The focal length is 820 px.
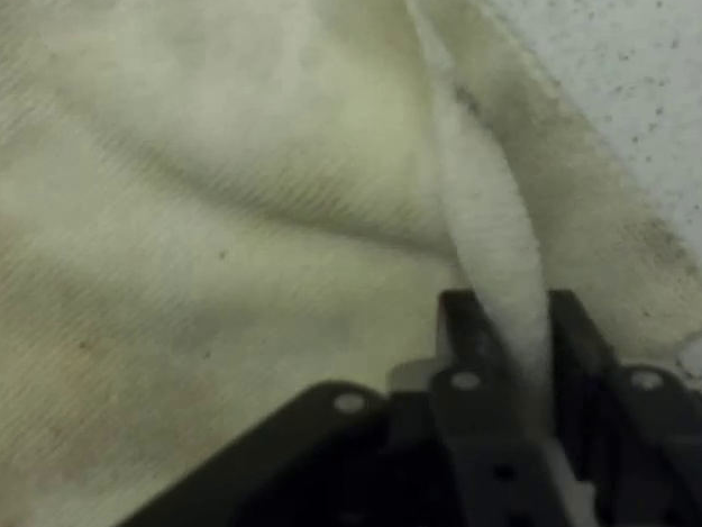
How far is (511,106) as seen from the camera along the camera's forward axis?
19.2cm

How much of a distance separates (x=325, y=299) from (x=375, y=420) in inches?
3.11

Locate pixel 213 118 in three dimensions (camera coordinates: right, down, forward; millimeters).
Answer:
(-31, -33, 186)

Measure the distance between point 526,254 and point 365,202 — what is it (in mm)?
41

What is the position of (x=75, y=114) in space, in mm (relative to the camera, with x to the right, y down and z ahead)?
(-63, -34, 187)

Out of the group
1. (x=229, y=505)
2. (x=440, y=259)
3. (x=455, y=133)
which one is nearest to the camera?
(x=229, y=505)

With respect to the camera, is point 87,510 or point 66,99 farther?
point 87,510

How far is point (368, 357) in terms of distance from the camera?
20.4 cm

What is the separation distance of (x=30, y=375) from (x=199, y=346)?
42 millimetres

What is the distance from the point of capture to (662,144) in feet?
0.652

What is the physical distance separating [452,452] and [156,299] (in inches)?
4.38

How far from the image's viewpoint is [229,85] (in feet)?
0.607

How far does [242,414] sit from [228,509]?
0.111m

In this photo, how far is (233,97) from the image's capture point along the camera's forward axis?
0.185m

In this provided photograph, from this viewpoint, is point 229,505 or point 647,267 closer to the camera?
point 229,505

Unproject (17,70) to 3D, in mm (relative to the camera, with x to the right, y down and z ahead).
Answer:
(-75, -44, 184)

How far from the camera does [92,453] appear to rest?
208 millimetres

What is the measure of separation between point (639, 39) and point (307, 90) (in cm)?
7.9

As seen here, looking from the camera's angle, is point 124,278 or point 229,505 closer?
point 229,505

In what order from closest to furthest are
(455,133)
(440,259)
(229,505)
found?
(229,505) → (455,133) → (440,259)

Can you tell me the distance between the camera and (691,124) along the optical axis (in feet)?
0.649

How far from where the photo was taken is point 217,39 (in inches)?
7.23

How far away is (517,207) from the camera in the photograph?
0.566ft
